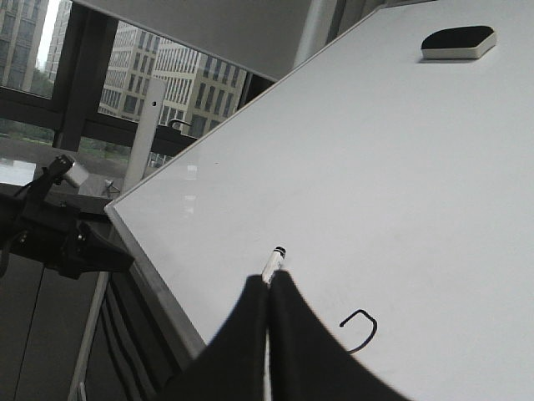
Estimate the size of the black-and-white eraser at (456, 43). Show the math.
Physical size: about 11.7 cm
Edge pixels: (422, 43), (495, 43)
Apparent size = 495 - 422 = 73 px
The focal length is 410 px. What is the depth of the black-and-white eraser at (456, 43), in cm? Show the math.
Depth = focal length * physical size / apparent size = 410 * 11.7 / 73 = 65.7 cm
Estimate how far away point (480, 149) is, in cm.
48.8
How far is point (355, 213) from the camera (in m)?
0.501
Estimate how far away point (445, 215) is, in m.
0.432
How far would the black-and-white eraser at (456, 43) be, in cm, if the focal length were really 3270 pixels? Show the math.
Depth = focal length * physical size / apparent size = 3270 * 11.7 / 73 = 524.1 cm
